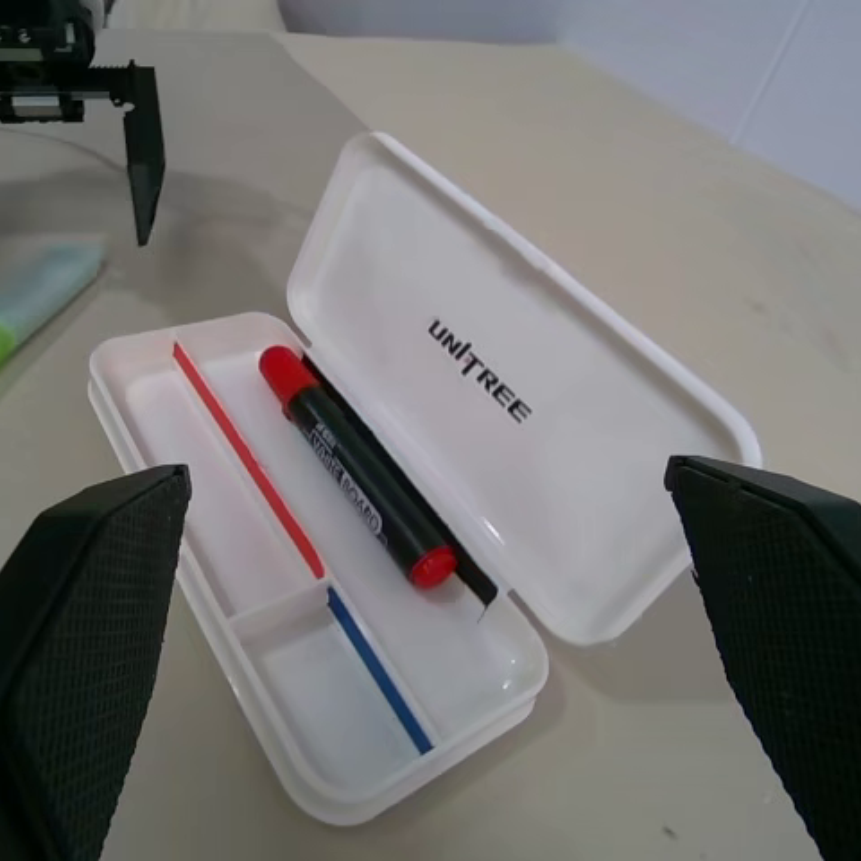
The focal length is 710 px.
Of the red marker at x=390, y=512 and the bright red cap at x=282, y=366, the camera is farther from the bright red cap.
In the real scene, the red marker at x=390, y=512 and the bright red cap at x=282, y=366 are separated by 9 centimetres, point to point.
